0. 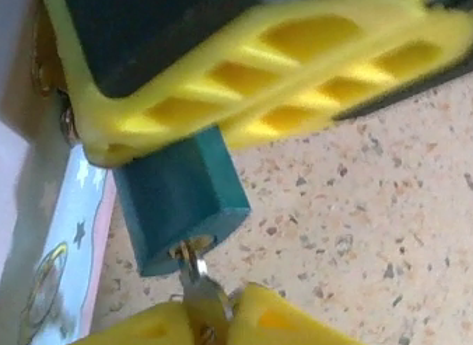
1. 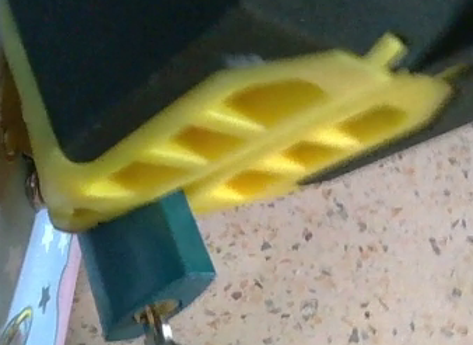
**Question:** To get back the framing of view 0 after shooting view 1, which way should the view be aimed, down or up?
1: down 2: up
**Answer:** 1

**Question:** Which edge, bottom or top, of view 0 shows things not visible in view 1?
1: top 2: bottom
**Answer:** 2

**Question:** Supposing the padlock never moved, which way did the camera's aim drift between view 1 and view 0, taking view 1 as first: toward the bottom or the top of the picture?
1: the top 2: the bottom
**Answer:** 2

